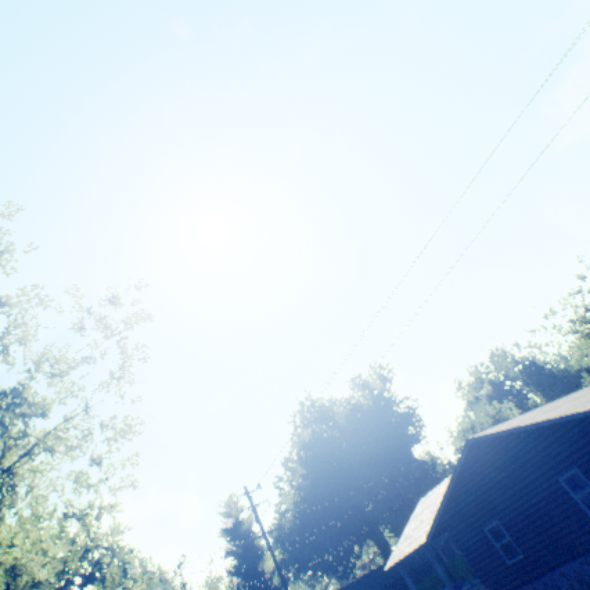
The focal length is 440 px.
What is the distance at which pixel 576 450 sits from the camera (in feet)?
65.0

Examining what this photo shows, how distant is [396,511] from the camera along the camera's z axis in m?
70.0

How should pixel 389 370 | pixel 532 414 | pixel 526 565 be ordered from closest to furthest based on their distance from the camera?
pixel 526 565 → pixel 532 414 → pixel 389 370

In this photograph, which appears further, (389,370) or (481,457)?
(389,370)

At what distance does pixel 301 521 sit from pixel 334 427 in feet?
49.4

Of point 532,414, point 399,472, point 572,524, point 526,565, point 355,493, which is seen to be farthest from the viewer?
point 355,493

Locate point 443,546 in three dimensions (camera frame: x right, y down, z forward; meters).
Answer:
(19.28, 32.93, 64.65)

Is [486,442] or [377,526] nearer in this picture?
[486,442]

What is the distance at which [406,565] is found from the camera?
210 feet

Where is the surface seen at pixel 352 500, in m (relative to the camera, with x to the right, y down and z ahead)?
(8.22, 30.92, 72.40)

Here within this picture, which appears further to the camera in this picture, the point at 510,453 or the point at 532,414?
the point at 532,414

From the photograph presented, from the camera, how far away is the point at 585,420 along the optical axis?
19.4 meters

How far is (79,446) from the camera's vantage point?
19.6 meters

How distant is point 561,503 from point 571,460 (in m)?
1.98

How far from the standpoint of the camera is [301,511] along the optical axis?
68833 mm

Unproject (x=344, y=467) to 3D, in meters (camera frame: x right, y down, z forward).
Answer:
(7.25, 26.92, 74.67)

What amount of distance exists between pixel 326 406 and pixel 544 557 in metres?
56.2

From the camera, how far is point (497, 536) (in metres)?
26.1

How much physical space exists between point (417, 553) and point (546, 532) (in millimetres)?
52933

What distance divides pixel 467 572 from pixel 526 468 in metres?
36.4

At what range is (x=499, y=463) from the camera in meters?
22.5

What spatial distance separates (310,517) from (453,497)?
167 ft

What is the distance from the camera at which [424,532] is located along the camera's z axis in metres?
26.6
